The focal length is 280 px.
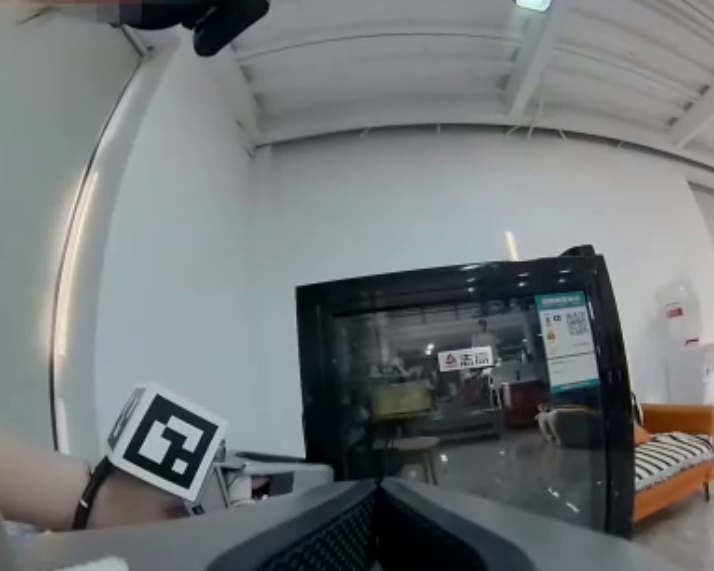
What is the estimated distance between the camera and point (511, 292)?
292 mm

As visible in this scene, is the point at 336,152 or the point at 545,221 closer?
the point at 545,221

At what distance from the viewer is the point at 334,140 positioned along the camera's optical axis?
2107mm

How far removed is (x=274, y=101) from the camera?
6.266ft

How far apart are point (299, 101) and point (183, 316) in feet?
5.62

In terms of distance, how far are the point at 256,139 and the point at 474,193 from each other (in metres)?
1.60

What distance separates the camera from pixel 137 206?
0.90 m

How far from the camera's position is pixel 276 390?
156.3 centimetres

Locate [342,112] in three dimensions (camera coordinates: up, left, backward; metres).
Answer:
(1.281, 0.122, -1.996)

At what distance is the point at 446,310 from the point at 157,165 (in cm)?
128.1

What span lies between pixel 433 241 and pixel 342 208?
2.106 ft

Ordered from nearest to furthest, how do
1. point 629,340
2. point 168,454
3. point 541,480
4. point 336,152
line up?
1. point 168,454
2. point 541,480
3. point 629,340
4. point 336,152

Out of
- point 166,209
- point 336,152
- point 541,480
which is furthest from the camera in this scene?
point 336,152

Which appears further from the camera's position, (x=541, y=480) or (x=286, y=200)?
(x=286, y=200)

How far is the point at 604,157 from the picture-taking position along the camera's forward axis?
5.978 ft

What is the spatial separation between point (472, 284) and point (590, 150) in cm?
263.6

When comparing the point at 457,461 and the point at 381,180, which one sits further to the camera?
the point at 381,180

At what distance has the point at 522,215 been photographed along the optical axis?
68.20 inches

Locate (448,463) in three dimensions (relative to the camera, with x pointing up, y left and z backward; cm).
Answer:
(-19.1, -9.9, -25.5)

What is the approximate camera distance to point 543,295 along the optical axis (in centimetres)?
28.5

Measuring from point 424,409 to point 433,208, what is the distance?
5.682 feet

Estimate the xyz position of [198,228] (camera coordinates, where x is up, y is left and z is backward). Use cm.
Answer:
(29.4, 76.4, -129.9)

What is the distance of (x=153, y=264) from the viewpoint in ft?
3.15
